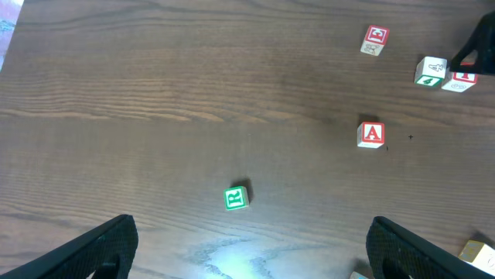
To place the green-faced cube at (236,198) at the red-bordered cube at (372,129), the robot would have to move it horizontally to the right in the image.
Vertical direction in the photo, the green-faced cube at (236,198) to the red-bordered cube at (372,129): up.
